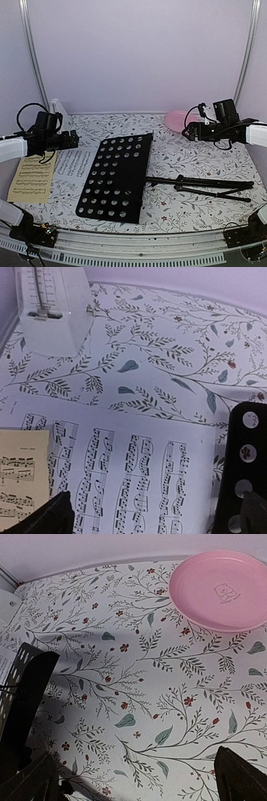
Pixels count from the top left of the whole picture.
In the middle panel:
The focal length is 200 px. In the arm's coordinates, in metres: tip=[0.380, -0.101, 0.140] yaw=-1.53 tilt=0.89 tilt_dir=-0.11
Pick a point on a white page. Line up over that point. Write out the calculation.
White page: pixel (129, 484)
Where the gripper would land: (136, 497)
Offset right in the image ≈ -0.008 m
Offset up in the image ≈ 0.015 m
Image right, in the arm's axes = (cos(yaw), sin(yaw)) = (cos(-1.53), sin(-1.53)) = (0.041, -0.999)
Image up, in the arm's axes = (-sin(yaw), cos(yaw)) = (0.999, 0.041)
Move = offset right * image right + offset up * image up = -0.008 * (0.041, -0.999) + 0.015 * (0.999, 0.041) = (0.015, 0.009) m
New position = tip + move = (0.380, -0.101) + (0.015, 0.009) = (0.395, -0.092) m
Length of the move = sqrt(0.015^2 + 0.009^2) = 0.017 m
Lined up before moving (within 0.02 m)? 0.017 < 0.02, so yes
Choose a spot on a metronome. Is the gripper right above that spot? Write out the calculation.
Metronome: pixel (52, 311)
Where the gripper would land: (136, 497)
Offset right in the image ≈ -0.126 m
Offset up in the image ≈ 0.208 m
Image right, in the arm's axes = (cos(yaw), sin(yaw)) = (cos(-1.53), sin(-1.53)) = (0.041, -0.999)
Image up, in the arm's axes = (-sin(yaw), cos(yaw)) = (0.999, 0.041)
Move = offset right * image right + offset up * image up = -0.126 * (0.041, -0.999) + 0.208 * (0.999, 0.041) = (0.203, 0.134) m
New position = tip + move = (0.380, -0.101) + (0.203, 0.134) = (0.583, 0.033) m
Length of the move = sqrt(0.203^2 + 0.134^2) = 0.243 m
Lined up (within 0.02 m)? 0.243 >= 0.02, so no
